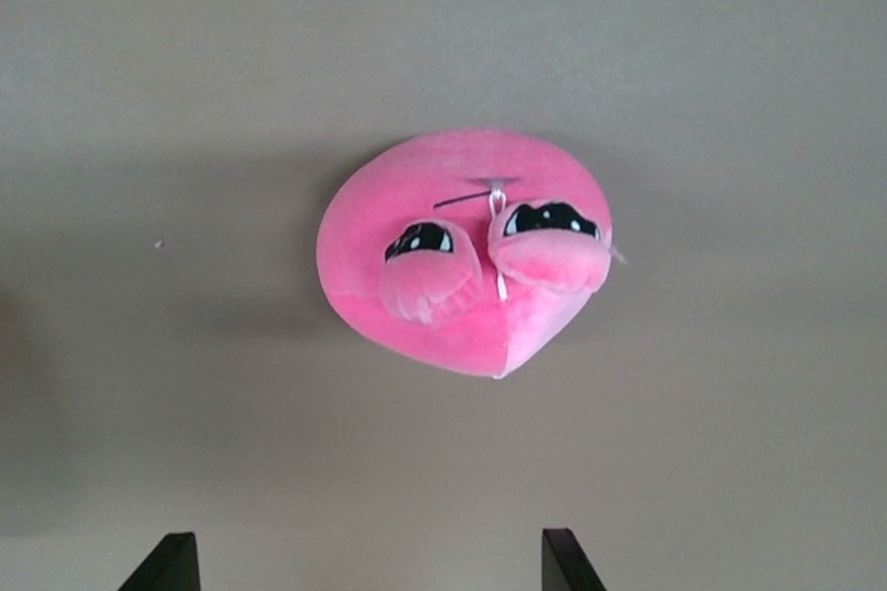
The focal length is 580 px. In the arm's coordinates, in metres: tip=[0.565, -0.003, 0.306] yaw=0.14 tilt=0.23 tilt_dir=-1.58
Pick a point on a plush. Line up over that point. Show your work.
Plush: at (463, 245)
Going straight down, the gripper lands at: (397, 326)
Gap right in the picture ≈ 0.033 m
Gap up in the picture ≈ 0.057 m
Picture right, in the arm's axes = (cos(yaw), sin(yaw)) = (cos(0.14), sin(0.14)) = (0.990, 0.140)
Picture up, in the arm's axes = (-sin(yaw), cos(yaw)) = (-0.140, 0.990)
Move = gap right * picture right + gap up * picture up = 0.033 * (0.990, 0.140) + 0.057 * (-0.140, 0.990) = (0.025, 0.061) m
New position = tip + move = (0.565, -0.003) + (0.025, 0.061) = (0.590, 0.058) m
Length of the move = sqrt(0.025^2 + 0.061^2) = 0.066 m
Lined up before the move (within 0.02 m)? 0.066 >= 0.02, so no
